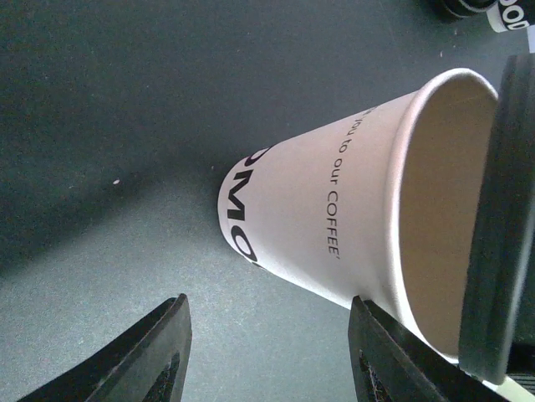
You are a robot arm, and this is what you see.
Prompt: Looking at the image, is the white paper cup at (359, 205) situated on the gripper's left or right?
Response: Right.

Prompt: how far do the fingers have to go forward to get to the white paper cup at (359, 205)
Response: 0.6 centimetres ahead.

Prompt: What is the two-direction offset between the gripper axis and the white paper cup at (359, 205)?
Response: Move 2.3 centimetres right and 3.3 centimetres up.

